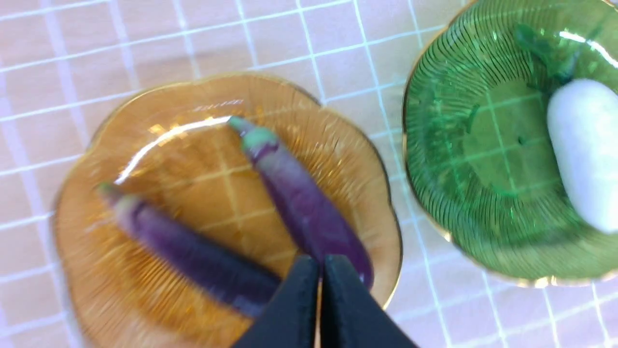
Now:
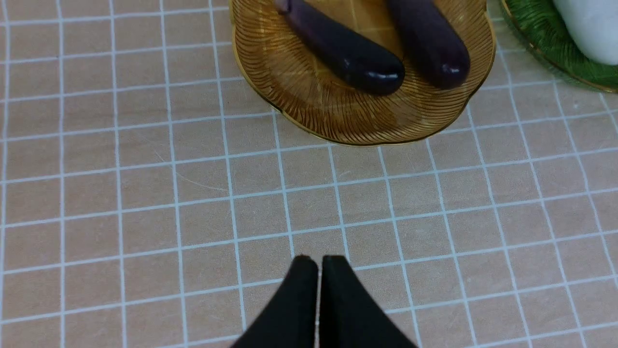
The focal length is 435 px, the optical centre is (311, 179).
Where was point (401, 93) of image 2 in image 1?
hidden
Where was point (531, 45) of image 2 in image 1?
[449, 224]
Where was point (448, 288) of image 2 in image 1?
out of view
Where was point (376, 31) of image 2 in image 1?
[262, 214]
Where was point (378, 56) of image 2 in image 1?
[259, 295]
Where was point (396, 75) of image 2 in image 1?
hidden
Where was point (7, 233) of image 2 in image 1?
out of view
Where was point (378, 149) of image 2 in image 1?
out of view
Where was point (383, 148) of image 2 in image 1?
out of view
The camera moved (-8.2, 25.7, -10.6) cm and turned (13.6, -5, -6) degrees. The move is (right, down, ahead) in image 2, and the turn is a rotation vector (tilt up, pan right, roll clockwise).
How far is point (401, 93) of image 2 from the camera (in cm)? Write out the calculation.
Match in image 1: hidden, so can't triangulate
Estimated depth ≈ 42.7 cm
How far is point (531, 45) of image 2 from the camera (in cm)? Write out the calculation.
Match in image 1: (449, 224)
Lens distortion: small
Without the rotation = (449, 224) rotated by (-13.6, 5, 6) degrees = (490, 355)
Parallax in y = 355 - 45 = 310 px
Pixels from centre = 355 - 179 = 176 px
Depth = (focal length * move down - pixels from centre * move ahead) / parallax = (435 * 25.7 - 176 * (-10.6)) / 310 = (11179.5 - (-1865.6)) / 310 = 13045.1 / 310 = 42.1 cm
